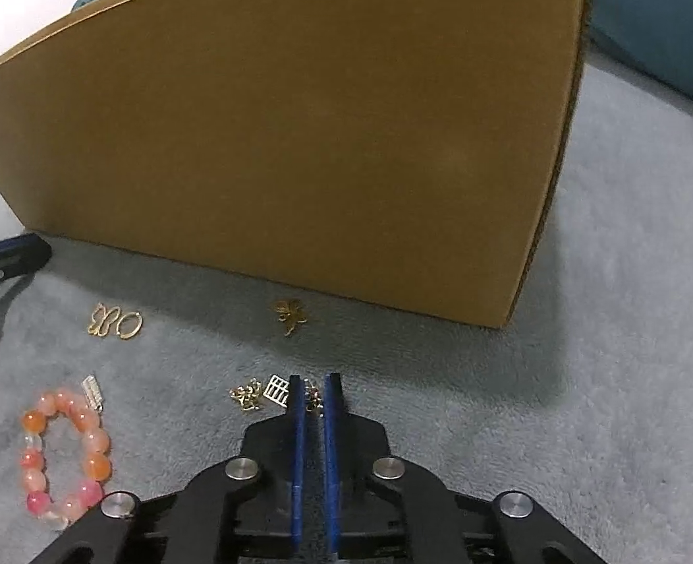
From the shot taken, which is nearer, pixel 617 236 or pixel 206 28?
pixel 206 28

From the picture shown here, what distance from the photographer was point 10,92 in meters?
0.106

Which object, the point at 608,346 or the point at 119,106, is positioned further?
the point at 608,346

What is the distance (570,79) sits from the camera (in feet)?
0.202

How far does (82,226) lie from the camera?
0.172m

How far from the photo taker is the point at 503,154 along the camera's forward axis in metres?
0.080

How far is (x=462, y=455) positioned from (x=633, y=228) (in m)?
0.149

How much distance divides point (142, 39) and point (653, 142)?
299 mm

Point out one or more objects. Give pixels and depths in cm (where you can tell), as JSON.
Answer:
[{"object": "silver clasp", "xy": [278, 390]}, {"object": "gold charm", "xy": [288, 314], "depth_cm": 14.5}, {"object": "gold butterfly", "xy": [101, 318], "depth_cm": 15.4}, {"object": "pink bead bracelet", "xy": [66, 458]}]

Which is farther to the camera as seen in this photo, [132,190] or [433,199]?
[132,190]

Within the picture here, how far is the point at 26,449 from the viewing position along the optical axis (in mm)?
113

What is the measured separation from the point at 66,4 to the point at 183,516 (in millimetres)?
1890

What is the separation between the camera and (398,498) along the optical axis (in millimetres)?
74

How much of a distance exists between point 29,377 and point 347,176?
0.161 meters

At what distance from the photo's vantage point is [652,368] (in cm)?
12.2

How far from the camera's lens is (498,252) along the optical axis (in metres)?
0.103

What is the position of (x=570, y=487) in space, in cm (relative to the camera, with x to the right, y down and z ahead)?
(7.2, 6.4, 10.2)

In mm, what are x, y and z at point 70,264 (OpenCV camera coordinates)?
(-145, -10, 179)
